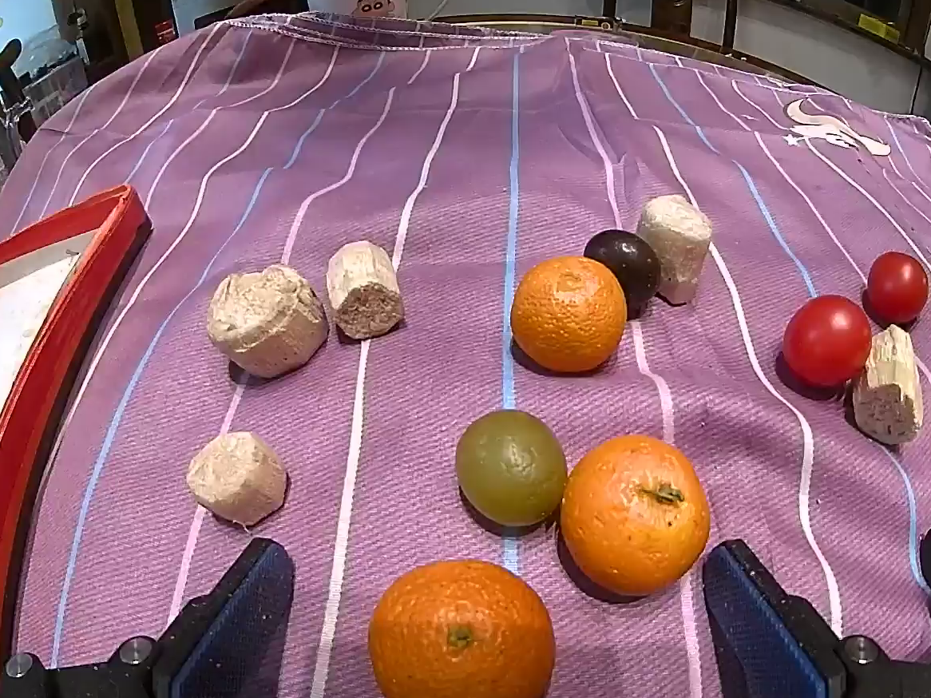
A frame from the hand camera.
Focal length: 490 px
I'm about to grab the green grape. How wide is it, in metres? Tell me briefly. Answer: 0.025 meters, roughly.
Depth reading at the purple striped cloth, in metres? Tell me briefly. Answer: Approximately 0.229 meters.
Tell me the distance from the camera to the green grape. [metres] Tell me briefly. Answer: The camera is 0.106 meters from the green grape.
